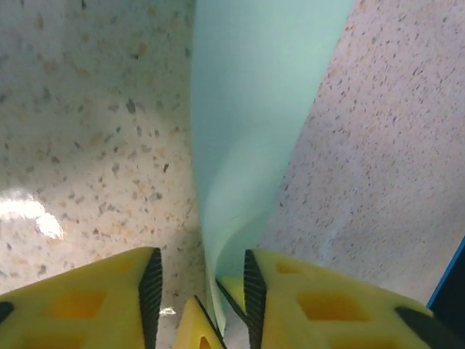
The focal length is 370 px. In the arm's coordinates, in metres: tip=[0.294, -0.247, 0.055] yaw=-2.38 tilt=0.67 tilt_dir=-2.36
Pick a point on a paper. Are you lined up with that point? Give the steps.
Paper: at (274, 1)
Going straight down, the gripper lands at: (121, 183)
Error right in the picture ~ 0.067 m
Error up in the picture ~ 0.055 m
Picture right, in the arm's axes = (cos(yaw), sin(yaw)) = (cos(-2.38), sin(-2.38)) = (-0.724, -0.690)
Picture up, in the arm's axes = (-sin(yaw), cos(yaw)) = (0.690, -0.724)
Move = error right * picture right + error up * picture up = 0.067 * (-0.724, -0.690) + 0.055 * (0.690, -0.724) = (-0.011, -0.086) m
Target = tip + move = (0.294, -0.247) + (-0.011, -0.086) = (0.283, -0.333) m
Length of the move = sqrt((-0.011)**2 + (-0.086)**2) = 0.087 m
Lined up (within 0.02 m)? 0.087 >= 0.02, so no
